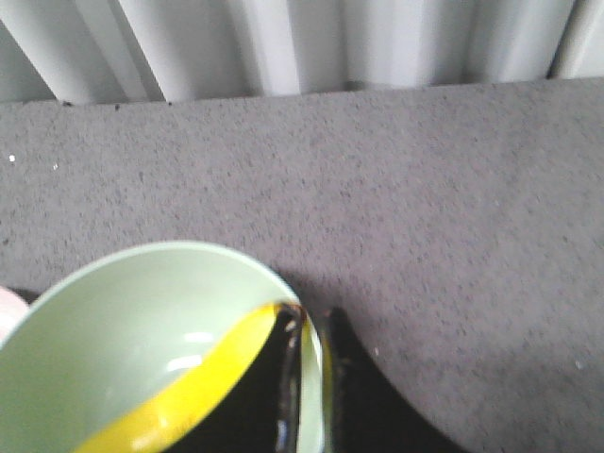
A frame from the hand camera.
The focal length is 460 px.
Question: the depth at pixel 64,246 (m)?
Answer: Approx. 0.420 m

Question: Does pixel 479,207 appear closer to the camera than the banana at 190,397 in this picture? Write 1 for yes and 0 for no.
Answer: 0

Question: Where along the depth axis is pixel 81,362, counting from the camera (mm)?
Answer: Approx. 303 mm

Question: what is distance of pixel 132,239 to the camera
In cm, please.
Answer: Approx. 41.6 cm

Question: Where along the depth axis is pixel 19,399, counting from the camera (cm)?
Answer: Approx. 27.1 cm

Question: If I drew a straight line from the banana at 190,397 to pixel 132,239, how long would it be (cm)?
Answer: Approx. 19.1 cm

